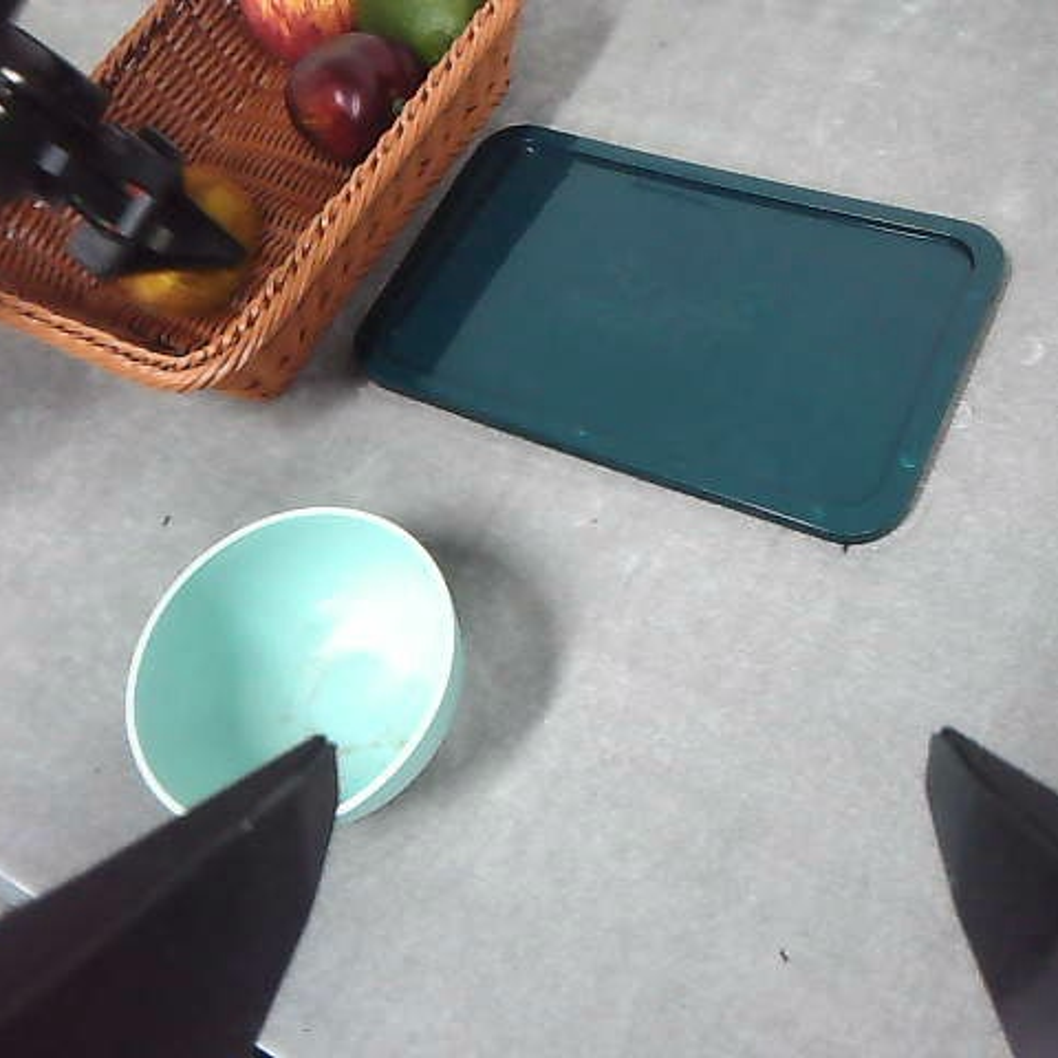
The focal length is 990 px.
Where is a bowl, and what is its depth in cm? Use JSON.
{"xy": [296, 653], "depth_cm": 40.8}
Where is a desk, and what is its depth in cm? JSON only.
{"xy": [792, 728], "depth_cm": 36.3}
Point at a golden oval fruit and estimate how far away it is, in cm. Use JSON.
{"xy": [223, 203], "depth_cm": 46.9}
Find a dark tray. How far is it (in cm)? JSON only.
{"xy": [682, 320], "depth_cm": 44.6}
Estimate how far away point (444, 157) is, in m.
0.502
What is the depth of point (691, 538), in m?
0.403
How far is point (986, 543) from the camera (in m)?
0.381
